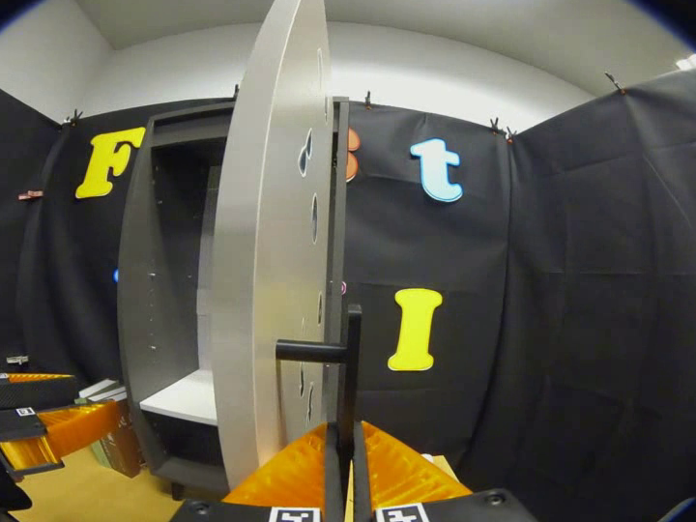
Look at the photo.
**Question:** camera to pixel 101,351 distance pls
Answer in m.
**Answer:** 0.518

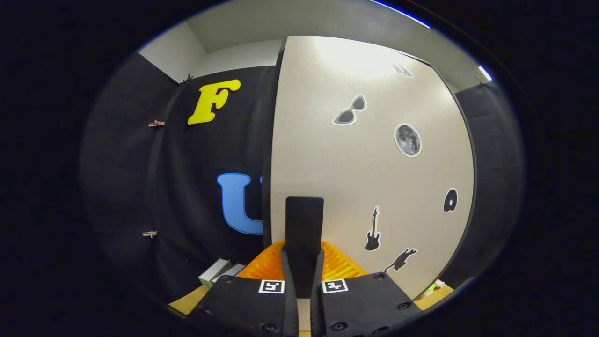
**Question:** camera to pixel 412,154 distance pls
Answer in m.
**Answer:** 0.152

